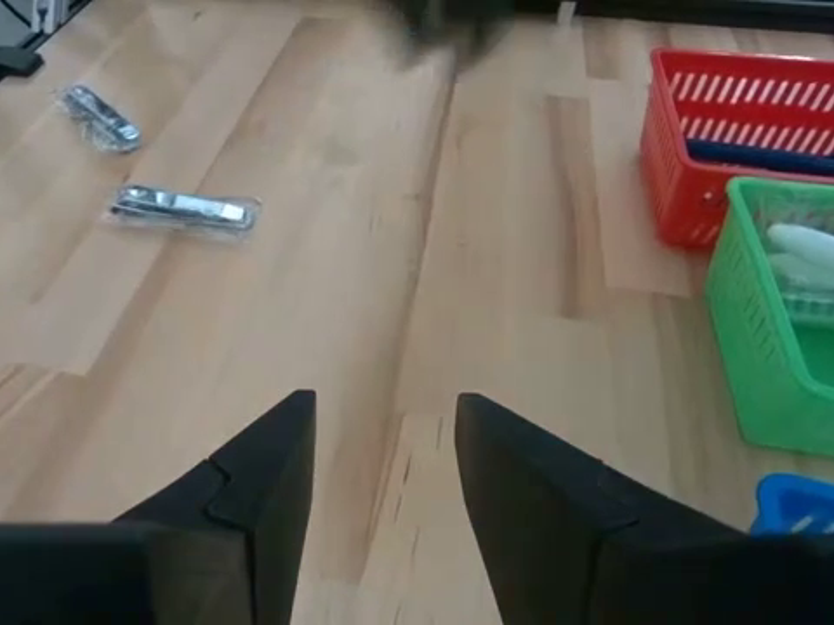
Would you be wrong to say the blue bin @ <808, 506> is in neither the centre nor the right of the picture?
yes
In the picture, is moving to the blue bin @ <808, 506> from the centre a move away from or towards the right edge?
towards
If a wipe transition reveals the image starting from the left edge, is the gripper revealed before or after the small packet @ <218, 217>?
after
